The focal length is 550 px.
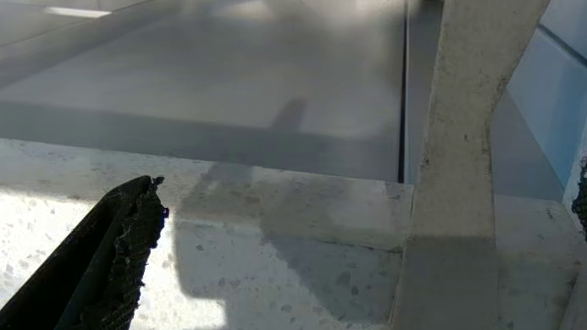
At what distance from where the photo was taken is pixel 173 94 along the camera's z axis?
34.1 centimetres

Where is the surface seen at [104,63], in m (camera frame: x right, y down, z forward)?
(-0.134, -0.071, 0.400)

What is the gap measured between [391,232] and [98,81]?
0.265 metres

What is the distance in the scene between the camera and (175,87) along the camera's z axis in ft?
1.170

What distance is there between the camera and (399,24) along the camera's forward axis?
0.596 metres

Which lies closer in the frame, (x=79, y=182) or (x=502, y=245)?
(x=502, y=245)

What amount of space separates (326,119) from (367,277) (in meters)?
0.164

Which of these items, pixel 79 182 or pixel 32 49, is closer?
pixel 79 182

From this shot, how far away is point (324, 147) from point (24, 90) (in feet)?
0.632

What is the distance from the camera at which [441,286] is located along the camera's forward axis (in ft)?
0.487

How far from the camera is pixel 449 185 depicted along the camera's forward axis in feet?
0.449

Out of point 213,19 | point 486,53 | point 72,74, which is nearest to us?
point 486,53

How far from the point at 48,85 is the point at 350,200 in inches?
9.88

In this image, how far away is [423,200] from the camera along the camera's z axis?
5.50 inches

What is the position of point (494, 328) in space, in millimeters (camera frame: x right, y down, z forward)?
(57, 46, 150)

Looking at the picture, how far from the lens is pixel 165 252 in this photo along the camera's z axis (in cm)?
16.8

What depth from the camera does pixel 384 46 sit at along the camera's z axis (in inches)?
19.55

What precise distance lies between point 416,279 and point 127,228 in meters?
0.082

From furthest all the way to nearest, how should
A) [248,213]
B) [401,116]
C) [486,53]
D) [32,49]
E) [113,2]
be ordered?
[113,2] → [32,49] → [401,116] → [248,213] → [486,53]

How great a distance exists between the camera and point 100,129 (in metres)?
0.285

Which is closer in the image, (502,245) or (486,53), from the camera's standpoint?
(486,53)

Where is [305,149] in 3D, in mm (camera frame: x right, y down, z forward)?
(5, -7, 269)

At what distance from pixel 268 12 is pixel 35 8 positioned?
237 millimetres
